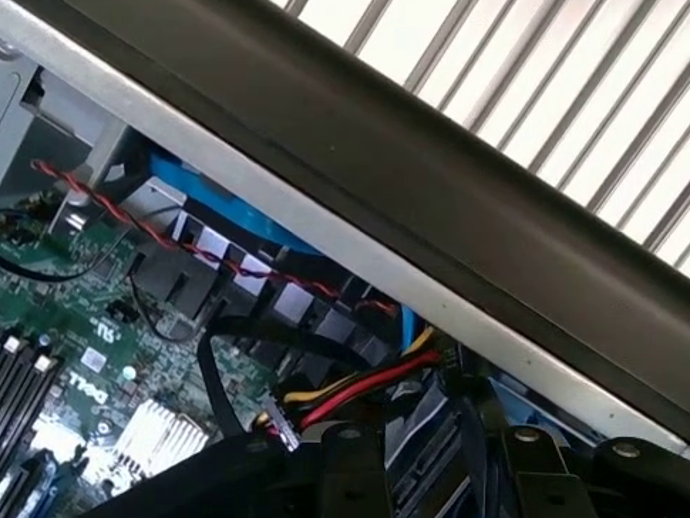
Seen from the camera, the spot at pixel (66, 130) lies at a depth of 23 cm.
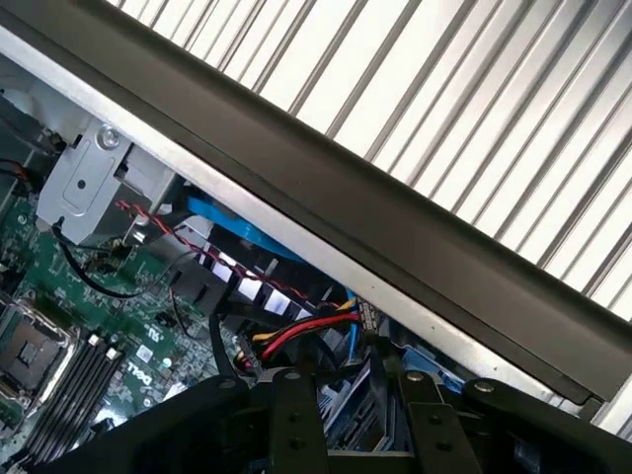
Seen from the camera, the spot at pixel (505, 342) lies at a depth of 15 cm.
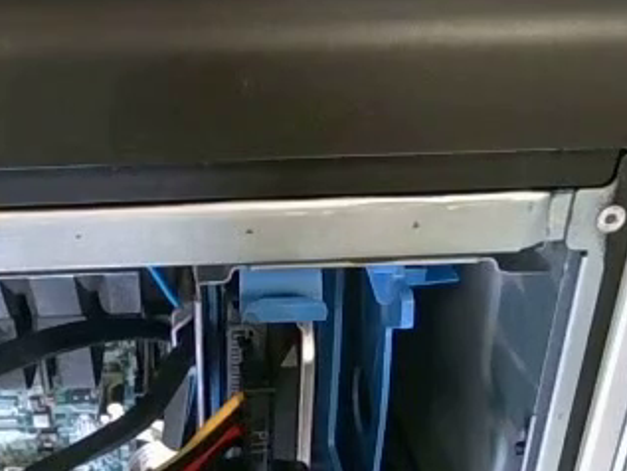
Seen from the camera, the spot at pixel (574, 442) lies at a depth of 16 cm.
